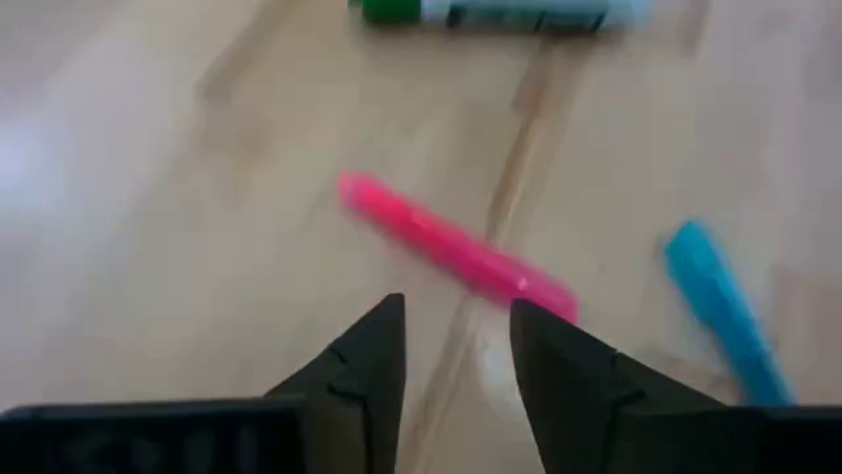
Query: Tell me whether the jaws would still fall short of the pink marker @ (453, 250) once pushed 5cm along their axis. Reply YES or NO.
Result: NO
